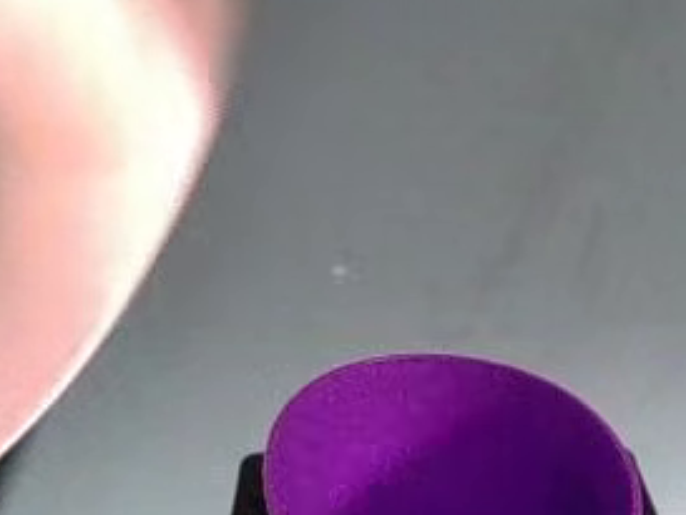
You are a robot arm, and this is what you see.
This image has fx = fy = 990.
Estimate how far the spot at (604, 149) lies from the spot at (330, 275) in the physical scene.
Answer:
approx 0.218 m
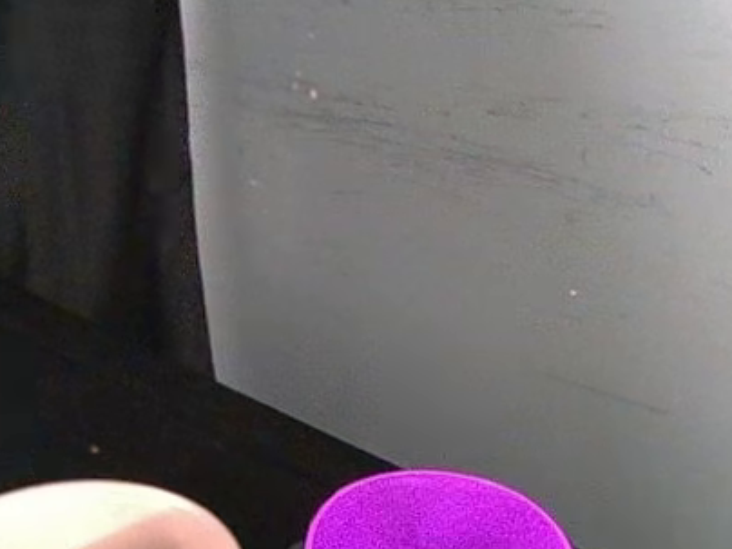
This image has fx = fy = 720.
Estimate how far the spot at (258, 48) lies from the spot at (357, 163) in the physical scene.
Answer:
approx 0.187 m
